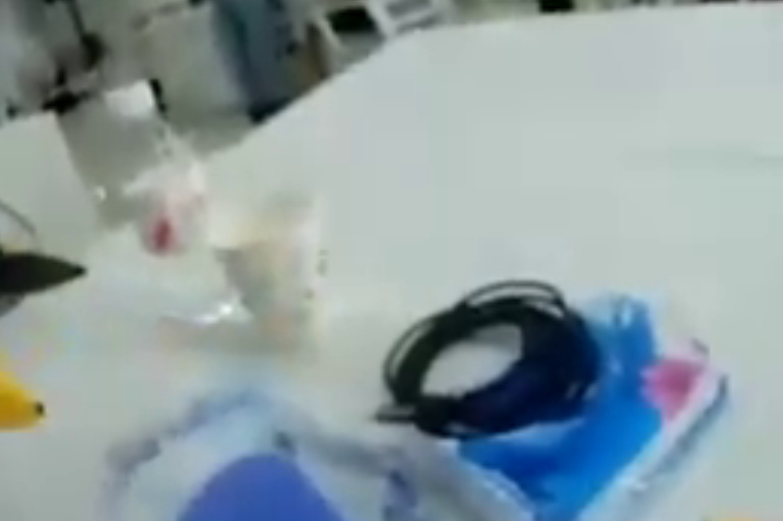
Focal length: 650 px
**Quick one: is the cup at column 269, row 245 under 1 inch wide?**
No

